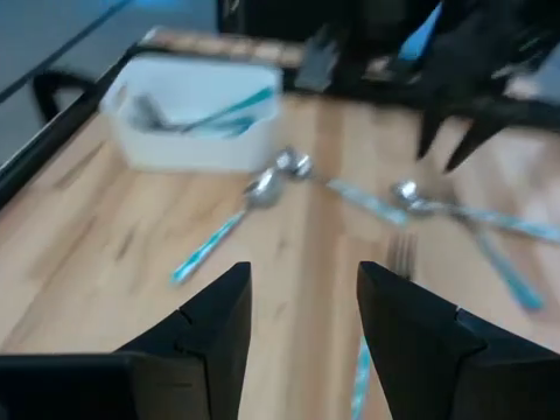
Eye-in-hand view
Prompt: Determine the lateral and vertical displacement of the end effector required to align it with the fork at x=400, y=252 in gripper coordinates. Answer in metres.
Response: right 0.124 m, down 0.117 m

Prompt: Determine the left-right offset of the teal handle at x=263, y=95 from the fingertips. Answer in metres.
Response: left 0.022 m

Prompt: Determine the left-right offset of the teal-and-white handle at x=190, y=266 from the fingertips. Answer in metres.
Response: left 0.086 m

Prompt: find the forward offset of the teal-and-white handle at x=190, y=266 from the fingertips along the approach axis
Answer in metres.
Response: 0.220 m

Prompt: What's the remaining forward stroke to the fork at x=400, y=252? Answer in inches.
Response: 10.2 in

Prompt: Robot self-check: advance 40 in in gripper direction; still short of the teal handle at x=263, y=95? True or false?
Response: false

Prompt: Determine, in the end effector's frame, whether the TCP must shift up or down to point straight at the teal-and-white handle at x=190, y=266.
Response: down

